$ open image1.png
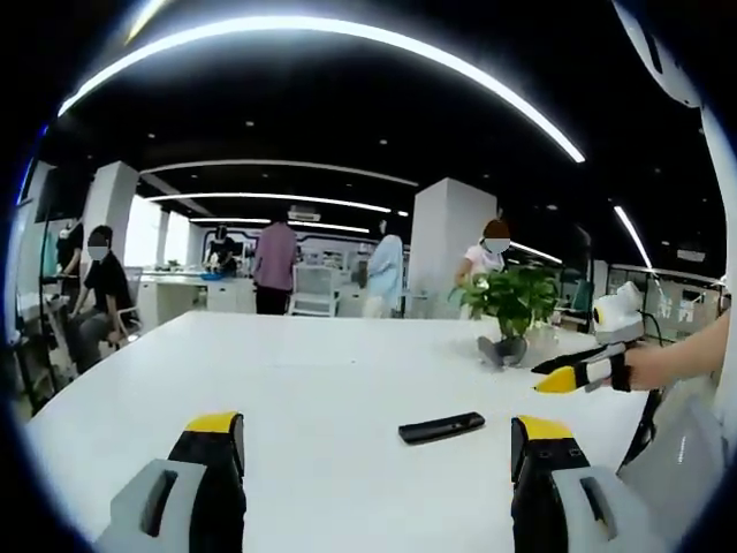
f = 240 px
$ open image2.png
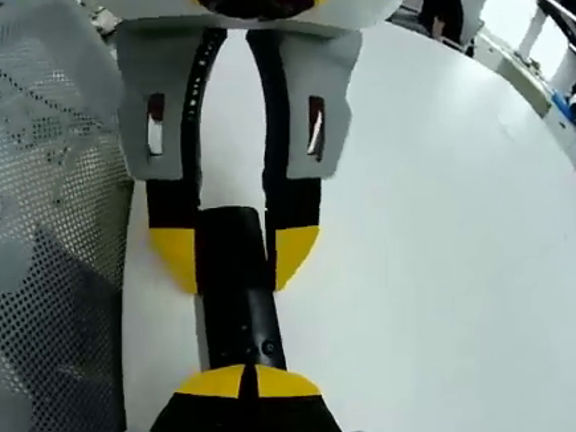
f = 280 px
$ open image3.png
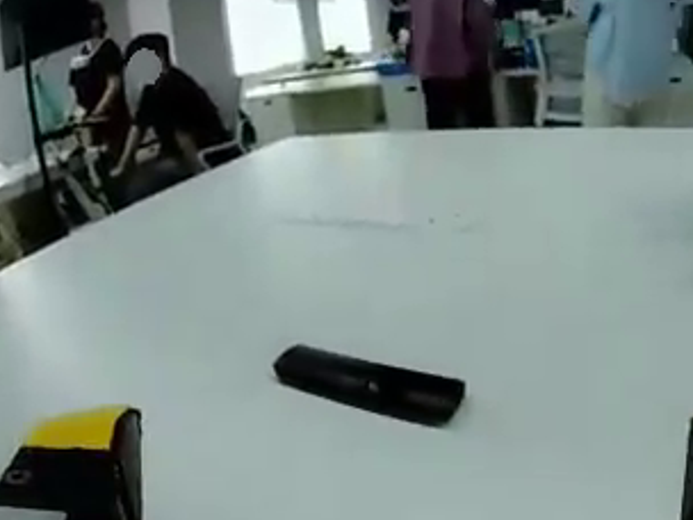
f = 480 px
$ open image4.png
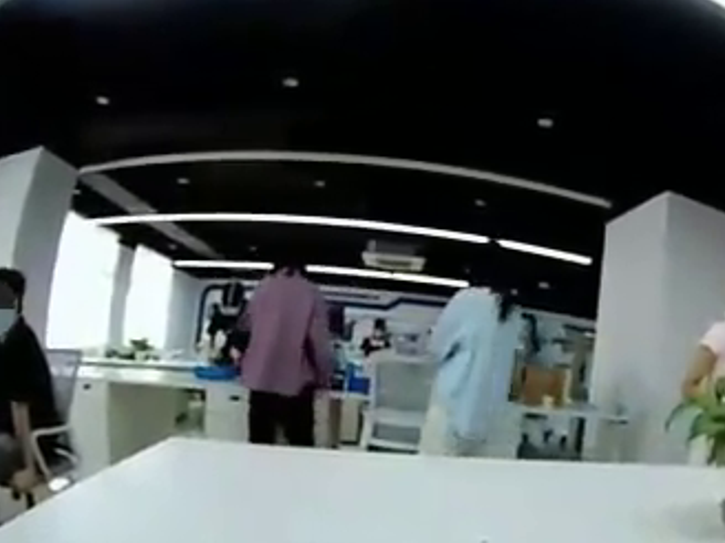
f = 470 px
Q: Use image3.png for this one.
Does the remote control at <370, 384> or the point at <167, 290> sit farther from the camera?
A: point at <167, 290>
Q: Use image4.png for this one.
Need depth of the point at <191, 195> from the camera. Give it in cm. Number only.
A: 389.0
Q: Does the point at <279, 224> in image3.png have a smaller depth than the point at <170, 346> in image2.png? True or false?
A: False
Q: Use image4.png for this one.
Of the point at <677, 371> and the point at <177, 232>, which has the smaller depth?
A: point at <677, 371>
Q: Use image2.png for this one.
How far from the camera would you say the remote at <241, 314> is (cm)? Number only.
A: 13.6
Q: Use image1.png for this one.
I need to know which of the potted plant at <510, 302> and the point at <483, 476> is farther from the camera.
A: potted plant at <510, 302>
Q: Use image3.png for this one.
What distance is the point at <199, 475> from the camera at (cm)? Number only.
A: 30.0
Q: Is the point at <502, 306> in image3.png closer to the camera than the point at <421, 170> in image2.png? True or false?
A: False
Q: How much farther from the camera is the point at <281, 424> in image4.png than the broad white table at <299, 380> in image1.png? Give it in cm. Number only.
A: 175.8
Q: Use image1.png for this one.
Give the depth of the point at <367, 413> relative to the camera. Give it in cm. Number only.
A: 38.6
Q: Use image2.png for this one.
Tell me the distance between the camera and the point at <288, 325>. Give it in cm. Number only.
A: 15.6
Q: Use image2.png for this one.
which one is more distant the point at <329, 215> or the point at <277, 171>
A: point at <329, 215>
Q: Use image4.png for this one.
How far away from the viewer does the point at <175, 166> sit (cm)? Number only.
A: 341.6
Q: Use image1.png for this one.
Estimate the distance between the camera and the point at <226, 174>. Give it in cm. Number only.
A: 259.4
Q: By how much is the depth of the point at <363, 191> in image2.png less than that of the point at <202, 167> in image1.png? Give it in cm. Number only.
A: 203.8
